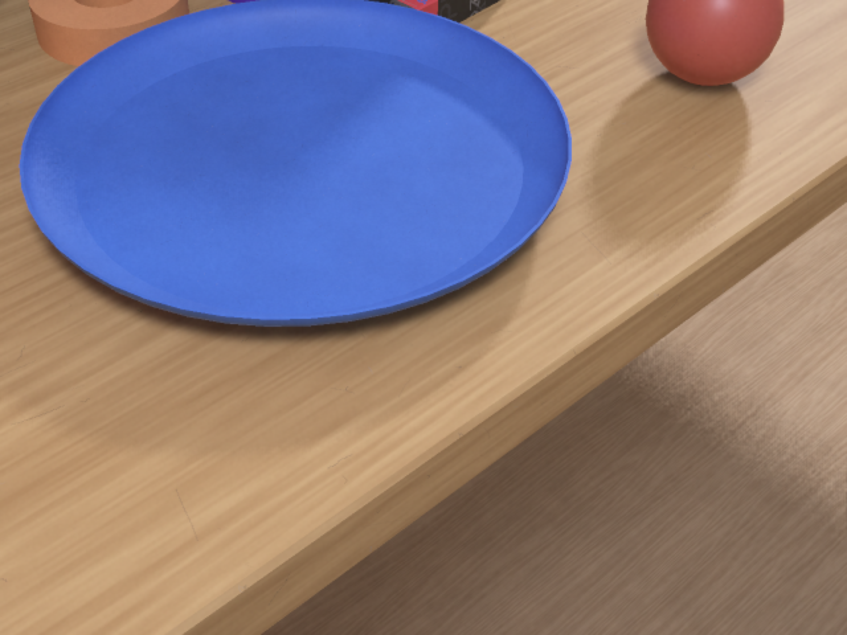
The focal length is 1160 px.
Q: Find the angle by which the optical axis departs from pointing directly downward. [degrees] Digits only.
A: 46
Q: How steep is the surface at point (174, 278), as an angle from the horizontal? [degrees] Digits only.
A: 0
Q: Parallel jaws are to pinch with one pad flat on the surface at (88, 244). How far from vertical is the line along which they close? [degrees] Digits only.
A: 26
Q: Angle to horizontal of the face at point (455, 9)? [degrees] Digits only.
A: 90
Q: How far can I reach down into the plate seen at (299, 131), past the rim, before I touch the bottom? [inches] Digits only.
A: 0.6
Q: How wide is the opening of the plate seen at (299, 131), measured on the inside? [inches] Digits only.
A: 8.1
